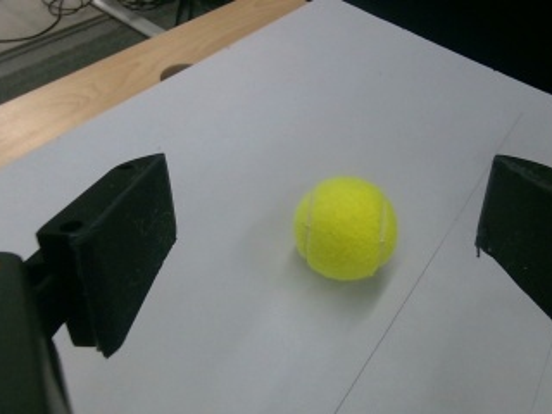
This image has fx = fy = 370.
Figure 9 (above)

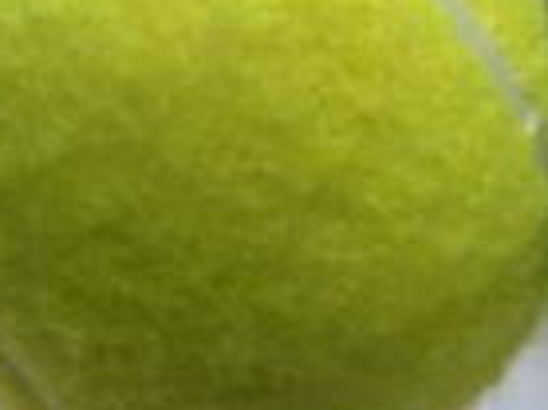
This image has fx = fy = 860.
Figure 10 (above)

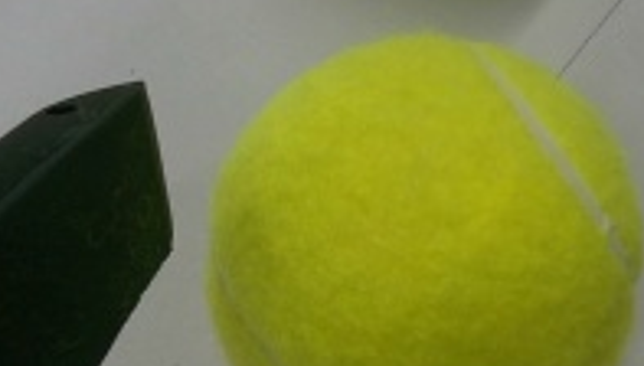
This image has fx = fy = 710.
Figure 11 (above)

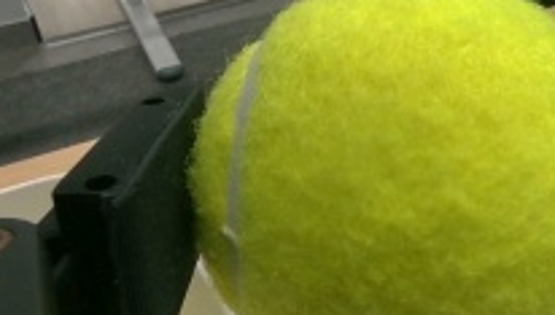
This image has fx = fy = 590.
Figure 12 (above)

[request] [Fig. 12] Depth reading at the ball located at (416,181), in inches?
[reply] 2.8
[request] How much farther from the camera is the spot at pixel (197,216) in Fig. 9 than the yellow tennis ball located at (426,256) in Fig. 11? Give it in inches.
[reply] 7.9
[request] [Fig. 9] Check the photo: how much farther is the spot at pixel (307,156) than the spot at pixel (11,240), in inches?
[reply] 2.8
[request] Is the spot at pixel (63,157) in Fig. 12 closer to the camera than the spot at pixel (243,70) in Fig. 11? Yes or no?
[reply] no
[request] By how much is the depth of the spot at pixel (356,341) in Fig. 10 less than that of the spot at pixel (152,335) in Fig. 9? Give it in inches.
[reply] 6.0
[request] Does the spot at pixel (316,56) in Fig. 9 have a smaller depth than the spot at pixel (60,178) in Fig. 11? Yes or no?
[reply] no
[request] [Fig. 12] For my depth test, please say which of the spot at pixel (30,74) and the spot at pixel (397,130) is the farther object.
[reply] spot at pixel (30,74)
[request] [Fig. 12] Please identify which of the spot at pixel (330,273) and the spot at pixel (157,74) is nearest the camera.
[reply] spot at pixel (330,273)
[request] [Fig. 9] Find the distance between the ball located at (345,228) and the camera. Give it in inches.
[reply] 8.3
